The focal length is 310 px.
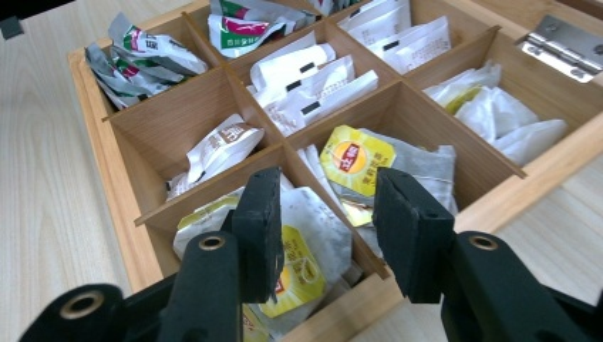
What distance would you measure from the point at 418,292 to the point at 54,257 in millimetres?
234

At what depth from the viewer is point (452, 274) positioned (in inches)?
2.66

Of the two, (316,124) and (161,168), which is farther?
(161,168)

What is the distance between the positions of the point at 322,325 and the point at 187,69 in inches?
5.86

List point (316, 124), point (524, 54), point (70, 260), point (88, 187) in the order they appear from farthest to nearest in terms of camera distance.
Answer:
point (88, 187), point (70, 260), point (524, 54), point (316, 124)

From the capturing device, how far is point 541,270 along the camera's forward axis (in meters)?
0.172

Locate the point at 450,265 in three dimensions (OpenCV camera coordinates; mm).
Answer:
(33, 21, 69)

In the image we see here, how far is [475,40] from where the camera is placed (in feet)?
0.550

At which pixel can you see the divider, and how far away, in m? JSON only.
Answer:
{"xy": [299, 161], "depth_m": 0.134}

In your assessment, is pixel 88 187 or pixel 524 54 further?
pixel 88 187

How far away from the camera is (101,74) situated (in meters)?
0.176

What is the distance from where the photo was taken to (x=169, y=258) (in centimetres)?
12.9

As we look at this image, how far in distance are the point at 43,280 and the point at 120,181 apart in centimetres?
12.0

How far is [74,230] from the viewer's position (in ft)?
0.700

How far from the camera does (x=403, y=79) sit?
0.155 meters

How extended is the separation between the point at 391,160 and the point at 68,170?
24.7cm

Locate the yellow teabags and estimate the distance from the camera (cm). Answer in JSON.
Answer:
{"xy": [356, 161], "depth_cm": 14.7}

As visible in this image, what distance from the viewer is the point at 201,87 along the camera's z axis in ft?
0.580

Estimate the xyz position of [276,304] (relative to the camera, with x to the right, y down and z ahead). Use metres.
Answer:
(-0.009, 0.051, 0.117)
